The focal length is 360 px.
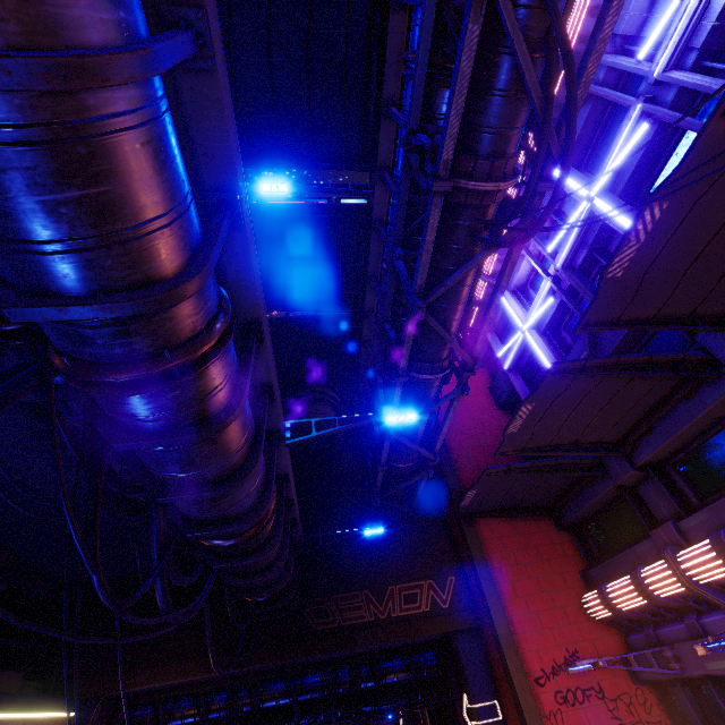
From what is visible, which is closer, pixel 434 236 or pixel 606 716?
pixel 434 236

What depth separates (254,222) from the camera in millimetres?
11234

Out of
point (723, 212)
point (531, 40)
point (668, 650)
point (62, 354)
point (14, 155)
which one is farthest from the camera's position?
point (668, 650)

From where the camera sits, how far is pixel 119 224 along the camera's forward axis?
9.03 feet

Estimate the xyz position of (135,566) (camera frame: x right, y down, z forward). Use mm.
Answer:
(-8424, 7584, 13445)

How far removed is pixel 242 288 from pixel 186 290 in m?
2.03

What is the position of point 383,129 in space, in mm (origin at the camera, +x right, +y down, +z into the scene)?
(545, -6056, 9430)

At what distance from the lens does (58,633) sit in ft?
11.4

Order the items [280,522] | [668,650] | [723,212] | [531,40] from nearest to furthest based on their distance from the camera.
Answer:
[531,40] → [723,212] → [280,522] → [668,650]

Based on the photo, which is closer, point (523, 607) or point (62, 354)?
point (62, 354)

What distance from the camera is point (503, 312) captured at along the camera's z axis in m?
18.0

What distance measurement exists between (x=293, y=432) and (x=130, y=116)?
1527 cm

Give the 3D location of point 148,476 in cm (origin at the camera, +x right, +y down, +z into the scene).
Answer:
(-324, 173, 550)

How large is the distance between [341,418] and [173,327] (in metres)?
5.74

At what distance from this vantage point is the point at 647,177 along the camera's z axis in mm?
10562

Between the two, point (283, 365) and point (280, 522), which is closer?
point (280, 522)

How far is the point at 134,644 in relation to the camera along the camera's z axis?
12.9m

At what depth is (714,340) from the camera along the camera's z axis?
28.1 feet

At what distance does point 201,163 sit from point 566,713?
54.1 feet

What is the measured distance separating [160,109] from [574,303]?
13385mm

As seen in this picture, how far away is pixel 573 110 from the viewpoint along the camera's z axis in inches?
171

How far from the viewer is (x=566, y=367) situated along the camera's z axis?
8250 mm

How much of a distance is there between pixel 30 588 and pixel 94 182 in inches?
599
